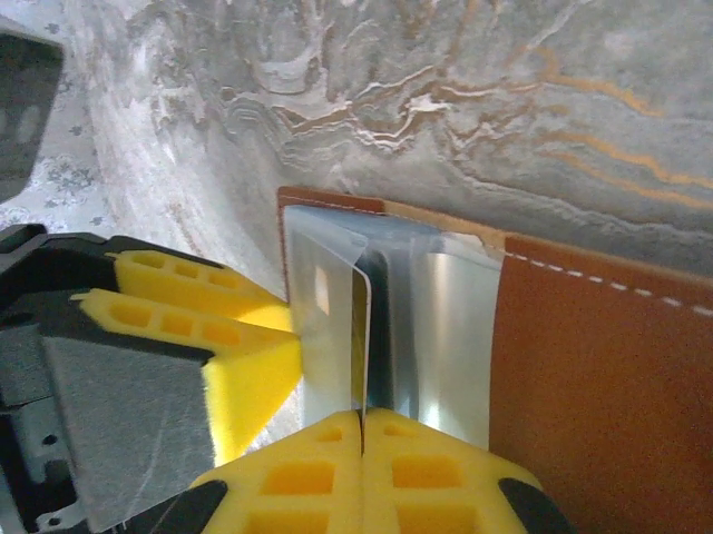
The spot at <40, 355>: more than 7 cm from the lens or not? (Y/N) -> Y
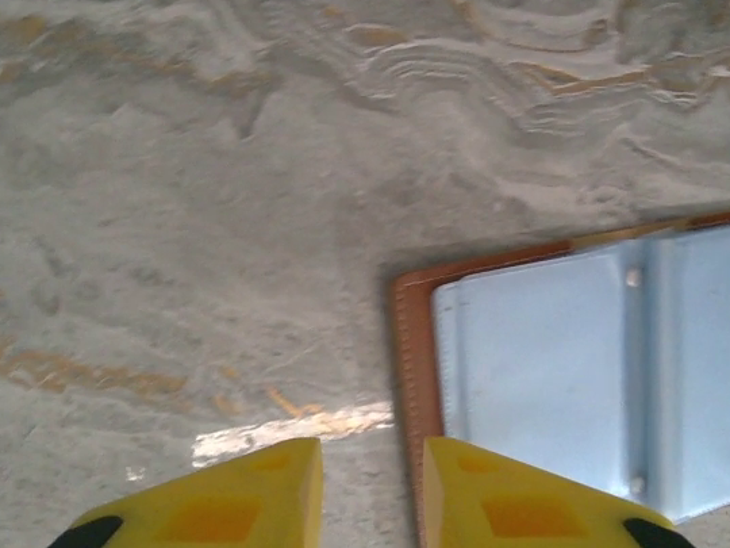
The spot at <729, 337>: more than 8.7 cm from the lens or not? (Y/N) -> Y
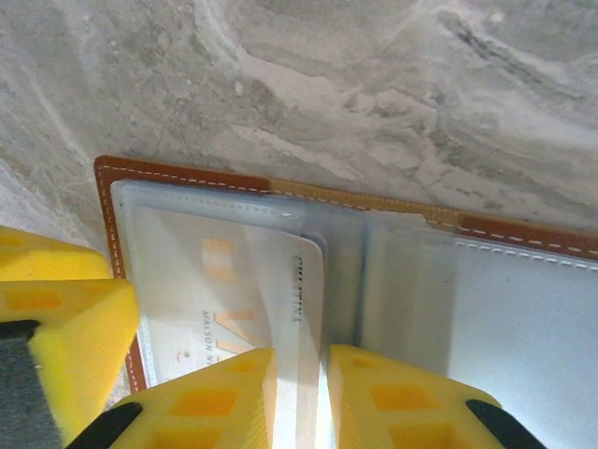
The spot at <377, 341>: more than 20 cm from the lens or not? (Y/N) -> N
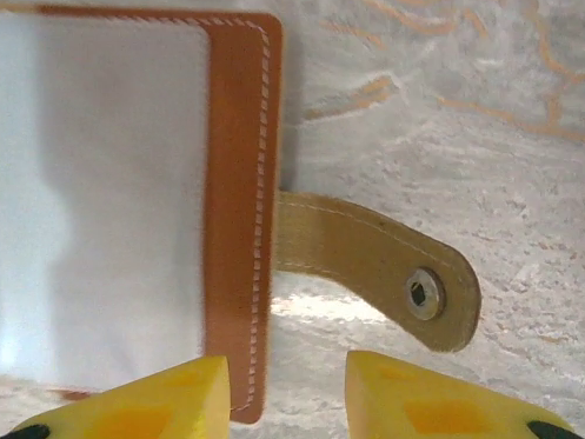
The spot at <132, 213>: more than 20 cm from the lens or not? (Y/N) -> N
